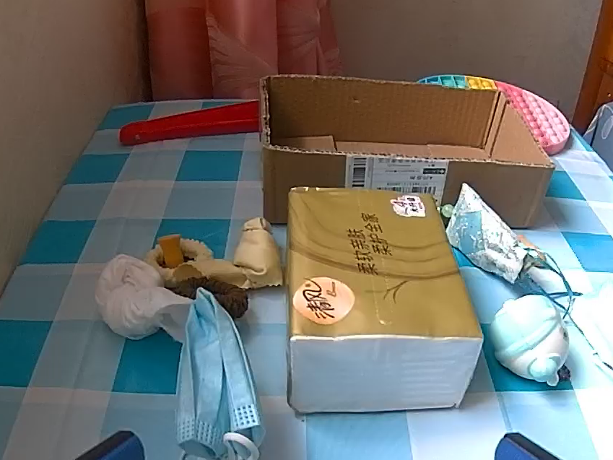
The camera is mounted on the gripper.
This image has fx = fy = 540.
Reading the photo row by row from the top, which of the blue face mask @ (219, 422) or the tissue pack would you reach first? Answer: the tissue pack
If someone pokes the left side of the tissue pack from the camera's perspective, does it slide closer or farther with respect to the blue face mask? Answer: farther
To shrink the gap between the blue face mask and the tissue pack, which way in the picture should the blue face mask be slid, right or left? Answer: right
